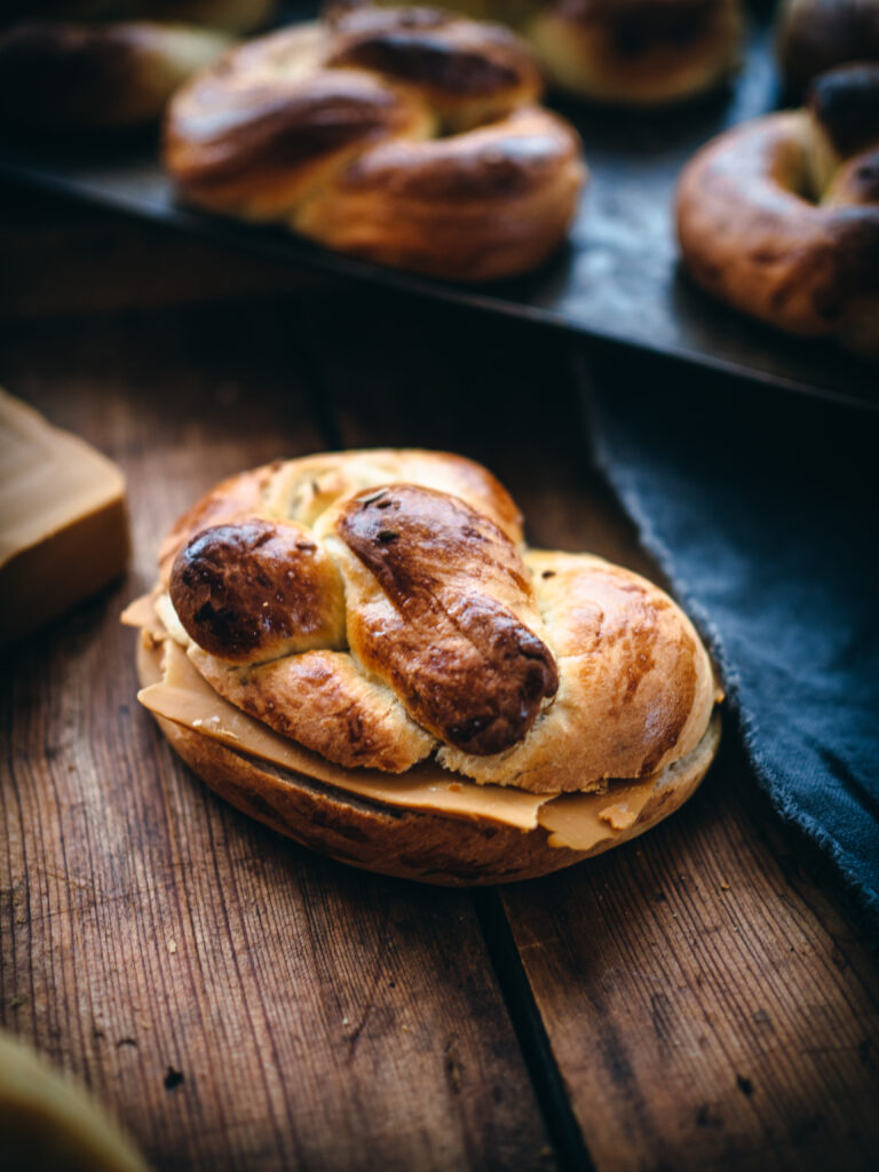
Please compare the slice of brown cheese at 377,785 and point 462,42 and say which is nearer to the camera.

The slice of brown cheese at 377,785 is closer to the camera.

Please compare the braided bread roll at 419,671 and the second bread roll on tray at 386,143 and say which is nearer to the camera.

The braided bread roll is closer to the camera.

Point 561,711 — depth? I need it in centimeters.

23.8 centimeters.

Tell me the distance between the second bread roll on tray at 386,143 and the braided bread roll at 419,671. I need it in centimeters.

I get 17.0 centimeters.

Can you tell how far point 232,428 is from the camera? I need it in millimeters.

About 361 millimeters from the camera.

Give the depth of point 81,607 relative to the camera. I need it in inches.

It's 12.0 inches away.

